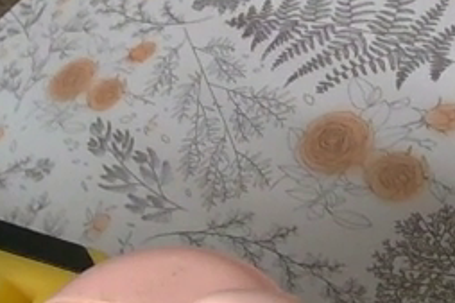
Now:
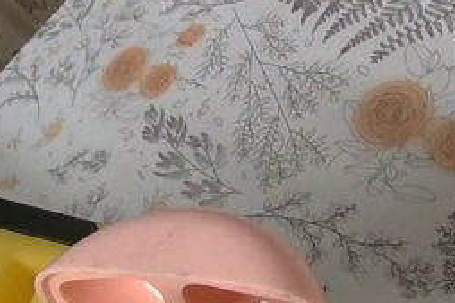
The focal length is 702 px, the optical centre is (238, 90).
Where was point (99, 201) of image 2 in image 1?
[40, 210]
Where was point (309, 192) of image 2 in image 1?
[251, 213]
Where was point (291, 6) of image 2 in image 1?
[241, 32]
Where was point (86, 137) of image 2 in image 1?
[30, 144]
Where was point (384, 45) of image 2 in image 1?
[329, 77]
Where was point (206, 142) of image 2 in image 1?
[152, 158]
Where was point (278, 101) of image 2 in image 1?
[225, 123]
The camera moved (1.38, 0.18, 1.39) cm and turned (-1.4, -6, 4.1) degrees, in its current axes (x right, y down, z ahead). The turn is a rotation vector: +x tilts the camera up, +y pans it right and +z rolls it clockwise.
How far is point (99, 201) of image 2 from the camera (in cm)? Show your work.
Match in image 1: (40, 210)
Lens distortion: small
Without the rotation = (40, 210) rotated by (1.4, 6, -4.1) degrees = (126, 201)
Parallax in x = 126 - 99 = 27 px
Pixels from centre = 126 - 238 = -112 px
Depth = (focal length * move right - pixels from centre * move ahead) / parallax = (702 * 1.38 - (-112) * 1.39) / 27 = (968.76 - (-155.68)) / 27 = 1124.44 / 27 = 41.6 cm
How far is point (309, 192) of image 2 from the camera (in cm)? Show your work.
Match in image 1: (251, 213)
Lens distortion: small
Without the rotation = (251, 213) rotated by (1.4, 6, -4.1) degrees = (333, 192)
Parallax in x = 333 - 309 = 24 px
Pixels from centre = 333 - 238 = 95 px
Depth = (focal length * move right - pixels from centre * move ahead) / parallax = (702 * 1.38 - 95 * 1.39) / 24 = (968.76 - 132.05) / 24 = 836.71 / 24 = 34.9 cm
